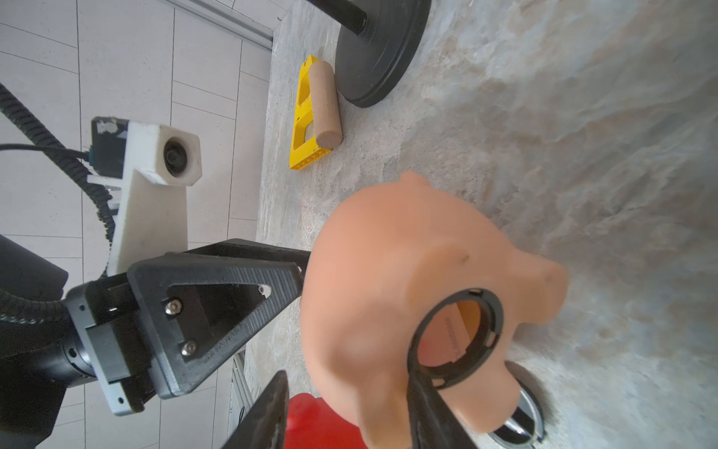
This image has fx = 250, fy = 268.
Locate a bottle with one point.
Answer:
Not in this picture
Would you say the spot at pixel 422,70 or the spot at pixel 581,197 is farther from the camera?
Answer:
The spot at pixel 422,70
Point to a wooden cylinder.
Answer:
324,104
How far is the spot at pixel 114,298 from me, looking through this camera? No need to be exact. Don't use digits.
Answer:
Thirteen centimetres
